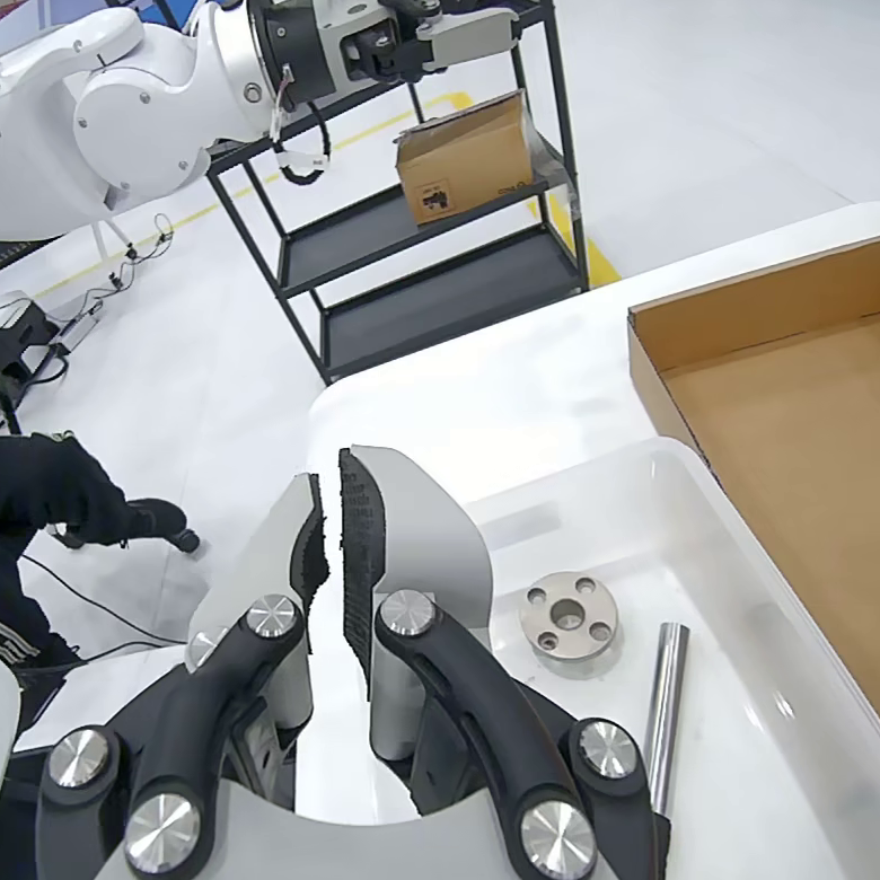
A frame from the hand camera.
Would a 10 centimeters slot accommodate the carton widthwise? no
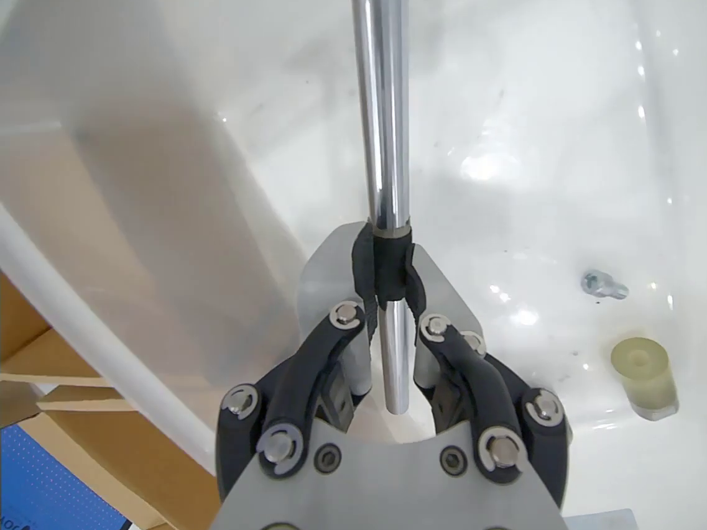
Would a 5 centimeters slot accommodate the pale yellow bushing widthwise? yes
